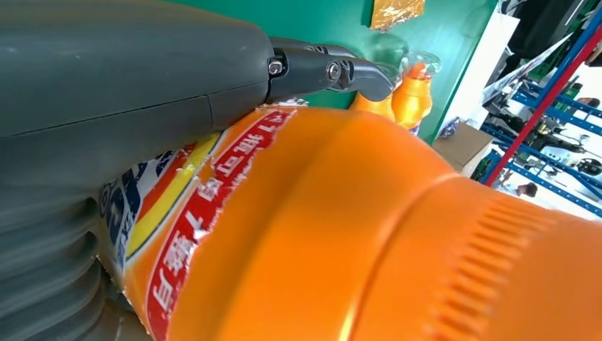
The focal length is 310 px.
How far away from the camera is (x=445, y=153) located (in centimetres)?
83.9

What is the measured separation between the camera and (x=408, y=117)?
488mm

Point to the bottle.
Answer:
(370,234)
